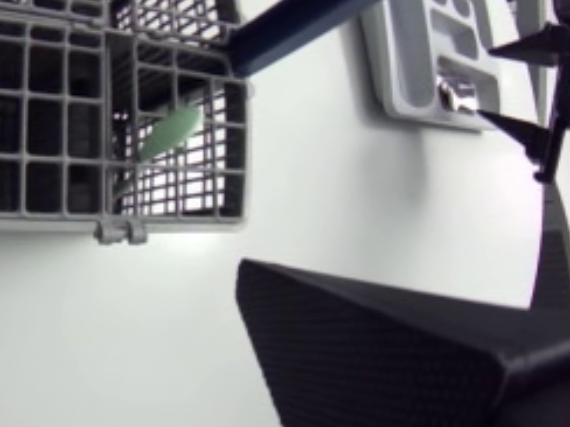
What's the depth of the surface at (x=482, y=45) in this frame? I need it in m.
0.66 metres.
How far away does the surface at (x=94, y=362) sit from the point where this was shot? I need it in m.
0.29 metres.
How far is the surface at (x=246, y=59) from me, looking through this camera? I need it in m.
0.21 metres.
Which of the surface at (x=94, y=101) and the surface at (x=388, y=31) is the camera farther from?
The surface at (x=388, y=31).
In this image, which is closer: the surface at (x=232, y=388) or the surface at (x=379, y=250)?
The surface at (x=232, y=388).
